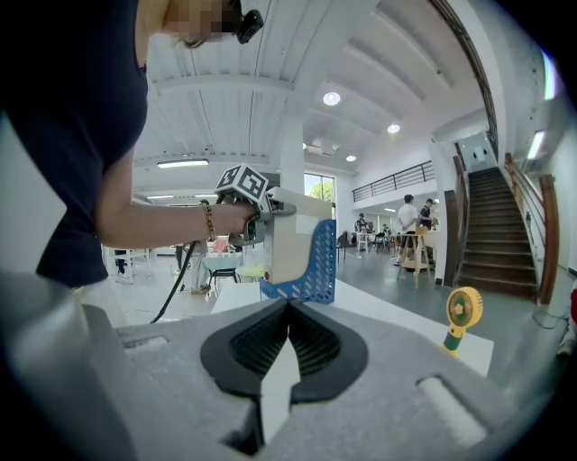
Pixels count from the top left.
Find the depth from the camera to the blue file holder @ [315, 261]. 0.42m
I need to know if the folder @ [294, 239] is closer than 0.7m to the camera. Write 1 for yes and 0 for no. 1
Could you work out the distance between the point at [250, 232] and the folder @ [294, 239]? 0.14m
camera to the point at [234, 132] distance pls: 2.08m
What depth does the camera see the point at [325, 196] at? 7.12m
